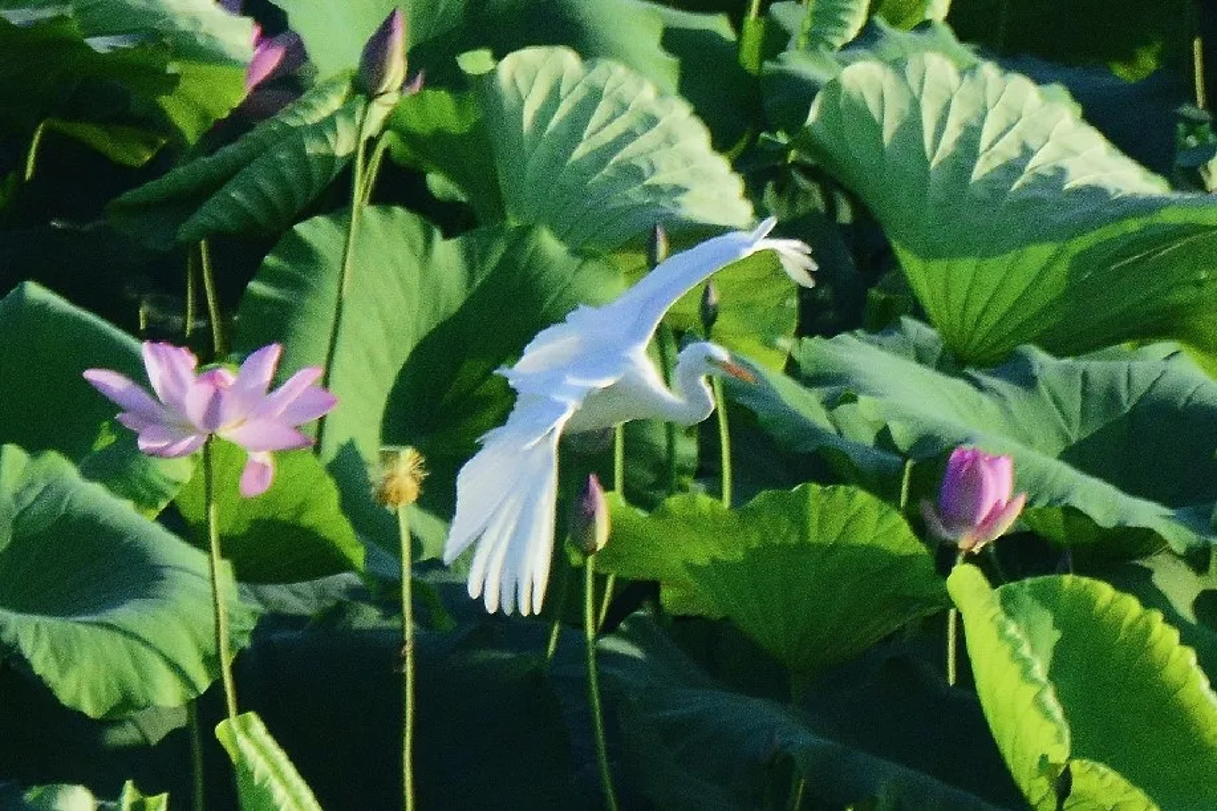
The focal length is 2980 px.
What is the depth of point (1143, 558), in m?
4.010
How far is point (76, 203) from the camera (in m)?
5.085
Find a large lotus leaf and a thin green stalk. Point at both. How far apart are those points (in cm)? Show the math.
Large lotus leaf: at (412, 335), depth ≈ 420.9 cm
Thin green stalk: at (345, 263), depth ≈ 399.1 cm
Gap in the image plane ≈ 11.7 cm
Depth gap = 420.9 − 399.1 = 21.8 cm
Total distance = √(gap in the image plane² + depth gap²) = √(11.7² + 21.8²) = 24.7 cm
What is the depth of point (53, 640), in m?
3.225
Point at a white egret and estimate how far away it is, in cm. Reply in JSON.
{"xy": [587, 401], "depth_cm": 344.5}
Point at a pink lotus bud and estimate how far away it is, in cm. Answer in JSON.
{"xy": [974, 499], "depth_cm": 335.3}
